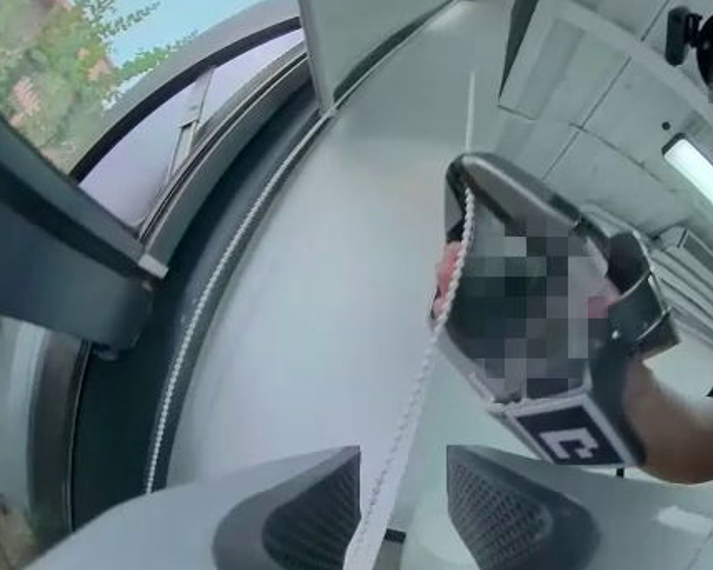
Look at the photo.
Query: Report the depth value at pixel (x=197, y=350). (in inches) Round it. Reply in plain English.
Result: Relative to the camera, pixel (x=197, y=350) sits at a depth of 9 in.
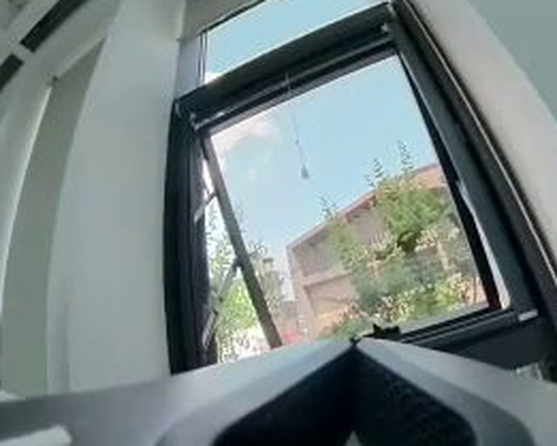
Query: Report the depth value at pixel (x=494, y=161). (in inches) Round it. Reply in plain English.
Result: Relative to the camera, pixel (x=494, y=161) sits at a depth of 18 in.
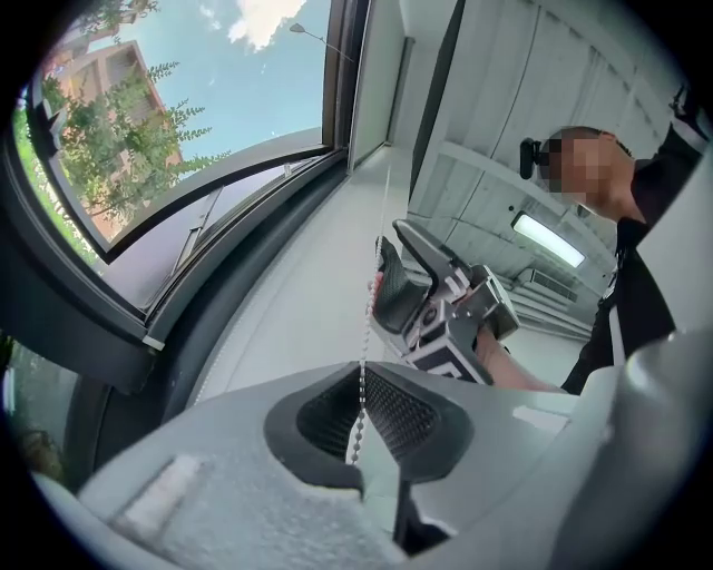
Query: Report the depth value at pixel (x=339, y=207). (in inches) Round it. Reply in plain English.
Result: Relative to the camera, pixel (x=339, y=207) sits at a depth of 16 in.
